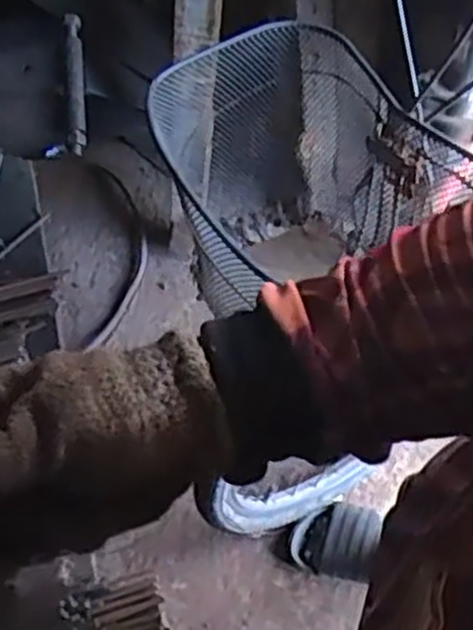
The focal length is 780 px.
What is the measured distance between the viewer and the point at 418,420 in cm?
35.5

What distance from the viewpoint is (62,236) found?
4.347 ft

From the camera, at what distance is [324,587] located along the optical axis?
1225 mm

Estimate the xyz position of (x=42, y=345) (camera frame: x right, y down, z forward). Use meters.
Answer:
(-0.220, 0.034, 0.890)

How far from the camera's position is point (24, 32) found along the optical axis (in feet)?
3.473

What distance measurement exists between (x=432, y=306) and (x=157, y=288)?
100.6cm

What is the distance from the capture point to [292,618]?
1.215 metres

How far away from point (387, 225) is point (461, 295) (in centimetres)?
47.6

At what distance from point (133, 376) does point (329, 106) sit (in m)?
0.873

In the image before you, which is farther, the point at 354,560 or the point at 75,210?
the point at 75,210

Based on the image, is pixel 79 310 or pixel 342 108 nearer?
pixel 342 108

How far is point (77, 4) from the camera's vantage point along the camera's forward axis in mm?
1145

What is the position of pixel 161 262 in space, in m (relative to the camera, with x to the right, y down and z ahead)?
(-0.127, -0.090, 1.323)

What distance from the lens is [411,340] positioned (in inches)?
13.39

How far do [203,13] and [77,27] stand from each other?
0.166m

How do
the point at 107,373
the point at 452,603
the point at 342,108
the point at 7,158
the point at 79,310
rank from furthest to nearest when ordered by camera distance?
the point at 79,310, the point at 342,108, the point at 7,158, the point at 107,373, the point at 452,603

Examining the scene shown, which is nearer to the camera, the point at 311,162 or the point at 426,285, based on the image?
the point at 426,285

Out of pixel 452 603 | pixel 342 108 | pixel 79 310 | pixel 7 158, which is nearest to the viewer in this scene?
pixel 452 603

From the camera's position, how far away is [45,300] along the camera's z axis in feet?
2.980

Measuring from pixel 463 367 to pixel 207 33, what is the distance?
0.807 meters

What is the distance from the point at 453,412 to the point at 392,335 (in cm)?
4.5

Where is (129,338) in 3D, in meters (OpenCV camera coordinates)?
(-0.176, 0.038, 1.298)

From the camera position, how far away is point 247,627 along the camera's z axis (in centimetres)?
121.2
